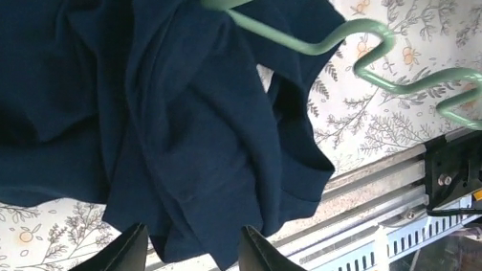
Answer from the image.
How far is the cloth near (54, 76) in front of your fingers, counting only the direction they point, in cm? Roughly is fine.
9
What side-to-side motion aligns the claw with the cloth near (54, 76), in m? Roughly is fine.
0.07 left
